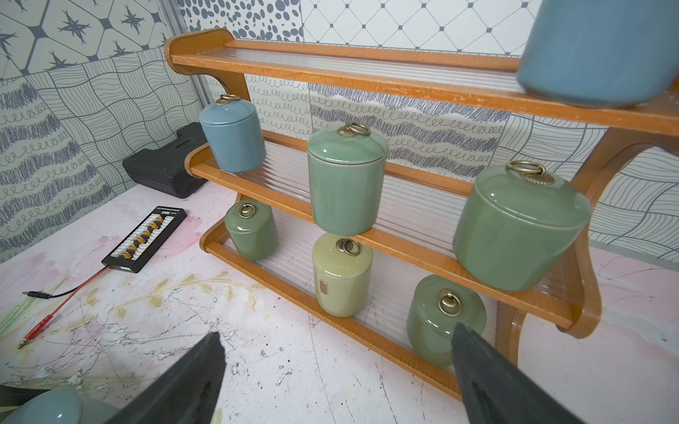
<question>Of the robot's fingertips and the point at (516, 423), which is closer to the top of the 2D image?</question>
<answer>The robot's fingertips are closer to the top edge than the point at (516, 423).</answer>
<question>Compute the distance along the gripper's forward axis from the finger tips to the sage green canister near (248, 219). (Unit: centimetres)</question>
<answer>Still 25.5 cm.</answer>
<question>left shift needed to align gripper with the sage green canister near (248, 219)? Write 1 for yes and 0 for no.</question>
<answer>1</answer>
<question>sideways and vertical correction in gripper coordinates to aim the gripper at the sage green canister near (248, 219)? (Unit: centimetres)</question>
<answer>You'd move 13.7 cm left and 9.1 cm down.</answer>
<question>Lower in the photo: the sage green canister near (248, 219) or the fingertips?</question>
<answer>In the photo, the fingertips appear lower than the sage green canister near (248, 219).</answer>
